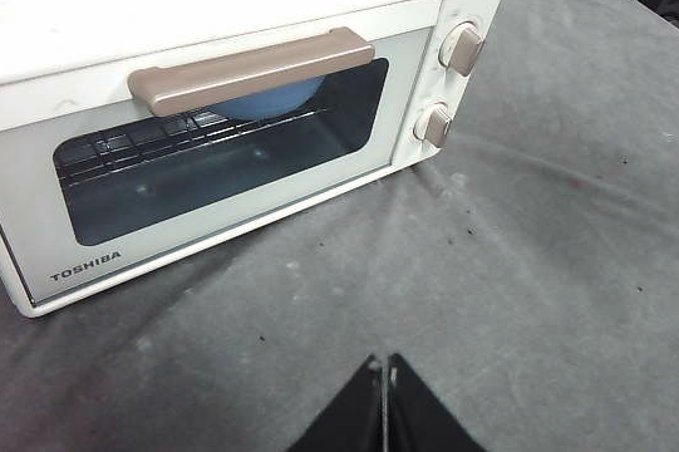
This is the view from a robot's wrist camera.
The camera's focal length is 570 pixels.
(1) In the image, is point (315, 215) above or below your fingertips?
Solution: above
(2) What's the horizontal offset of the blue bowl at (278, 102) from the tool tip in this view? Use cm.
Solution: left by 7.0 centimetres
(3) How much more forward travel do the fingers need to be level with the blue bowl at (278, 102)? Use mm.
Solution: 265 millimetres
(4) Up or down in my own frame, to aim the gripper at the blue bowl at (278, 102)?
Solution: up
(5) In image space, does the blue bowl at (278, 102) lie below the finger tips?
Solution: no
